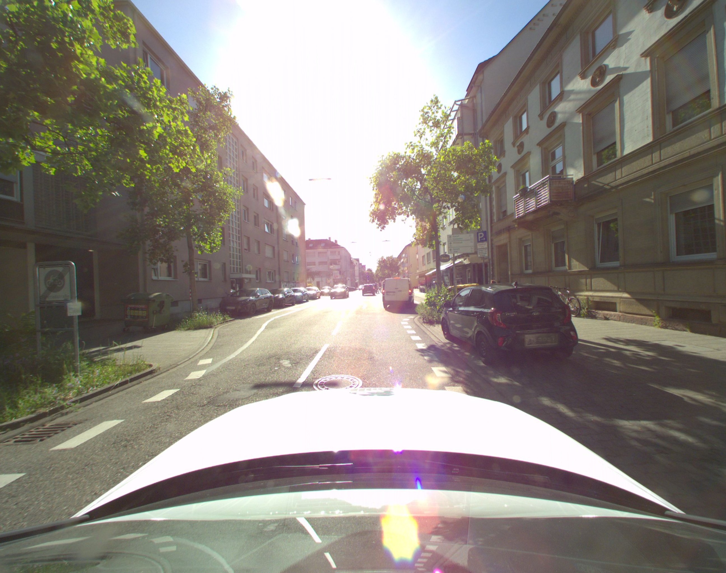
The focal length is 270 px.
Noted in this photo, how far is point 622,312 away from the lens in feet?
26.8

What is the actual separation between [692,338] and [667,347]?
122 centimetres

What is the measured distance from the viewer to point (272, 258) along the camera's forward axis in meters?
31.8

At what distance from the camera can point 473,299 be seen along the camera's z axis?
5821 mm

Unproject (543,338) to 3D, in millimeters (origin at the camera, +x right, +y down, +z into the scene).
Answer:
(3072, 927, 4764)

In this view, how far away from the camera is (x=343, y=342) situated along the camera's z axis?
7316 mm

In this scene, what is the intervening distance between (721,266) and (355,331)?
29.0 feet

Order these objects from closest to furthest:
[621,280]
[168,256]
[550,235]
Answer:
[621,280] < [550,235] < [168,256]

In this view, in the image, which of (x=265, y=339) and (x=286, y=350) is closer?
(x=286, y=350)

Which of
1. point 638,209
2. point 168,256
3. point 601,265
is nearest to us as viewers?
point 638,209

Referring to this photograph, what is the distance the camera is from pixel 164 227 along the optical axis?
1188cm

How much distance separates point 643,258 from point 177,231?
1681 centimetres

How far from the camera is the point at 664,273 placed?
22.9 ft

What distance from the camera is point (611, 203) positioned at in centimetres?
845

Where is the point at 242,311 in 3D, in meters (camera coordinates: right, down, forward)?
(-7.24, 1.52, 15.71)

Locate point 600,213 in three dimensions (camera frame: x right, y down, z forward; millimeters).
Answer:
(7778, -2361, 9080)

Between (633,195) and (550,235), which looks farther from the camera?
(550,235)

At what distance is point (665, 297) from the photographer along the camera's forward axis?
6.94 metres

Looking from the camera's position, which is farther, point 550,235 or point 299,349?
point 550,235

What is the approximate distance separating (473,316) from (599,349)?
2.63 meters

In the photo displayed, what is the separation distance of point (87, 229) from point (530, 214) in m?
20.4

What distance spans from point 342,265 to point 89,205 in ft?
240

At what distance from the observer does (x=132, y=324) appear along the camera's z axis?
9.82 m
